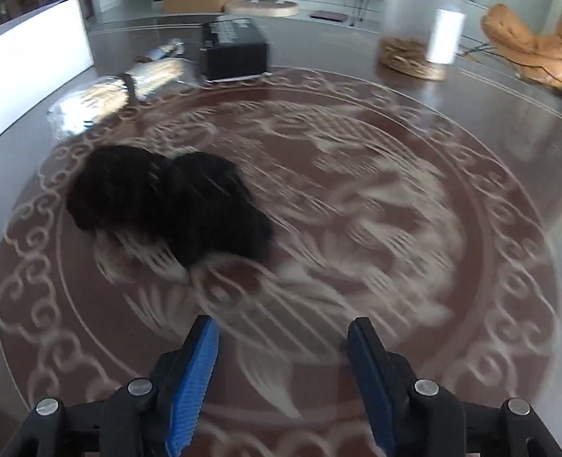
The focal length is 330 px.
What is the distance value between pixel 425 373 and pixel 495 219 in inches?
4.53

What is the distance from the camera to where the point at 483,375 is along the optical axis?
115mm

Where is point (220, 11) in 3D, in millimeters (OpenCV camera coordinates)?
(-500, -1814, 2261)

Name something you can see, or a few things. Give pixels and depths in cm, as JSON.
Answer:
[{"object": "crumpled black velvet pouch", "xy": [169, 206], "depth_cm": 13.8}]

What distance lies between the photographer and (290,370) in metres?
0.121

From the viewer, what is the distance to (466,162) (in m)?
0.209

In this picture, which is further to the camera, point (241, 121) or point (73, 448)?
point (241, 121)

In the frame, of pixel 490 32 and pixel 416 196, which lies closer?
pixel 416 196

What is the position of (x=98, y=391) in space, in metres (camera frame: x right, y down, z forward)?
(-0.078, 0.069, 0.110)

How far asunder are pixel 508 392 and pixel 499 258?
78 mm

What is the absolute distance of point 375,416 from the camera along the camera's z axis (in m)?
0.074

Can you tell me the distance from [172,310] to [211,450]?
0.063 metres

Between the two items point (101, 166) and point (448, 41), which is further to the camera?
point (448, 41)

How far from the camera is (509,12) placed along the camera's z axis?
1239 millimetres

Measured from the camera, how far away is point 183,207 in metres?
0.134

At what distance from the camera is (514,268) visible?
15.1 cm

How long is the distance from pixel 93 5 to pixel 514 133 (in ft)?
15.073

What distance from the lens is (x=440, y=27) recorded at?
0.254 metres
